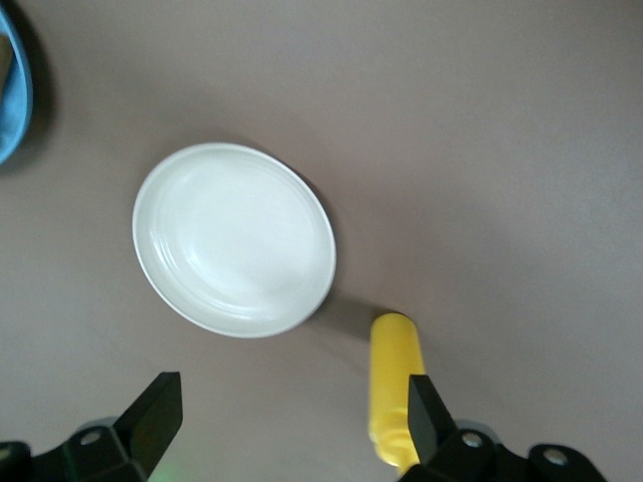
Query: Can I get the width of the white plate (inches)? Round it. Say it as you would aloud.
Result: Eight inches.
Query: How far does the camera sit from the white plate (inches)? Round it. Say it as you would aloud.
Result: Fifteen inches.
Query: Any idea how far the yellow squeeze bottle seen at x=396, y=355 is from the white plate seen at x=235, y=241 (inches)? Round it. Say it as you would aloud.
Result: Seven inches.
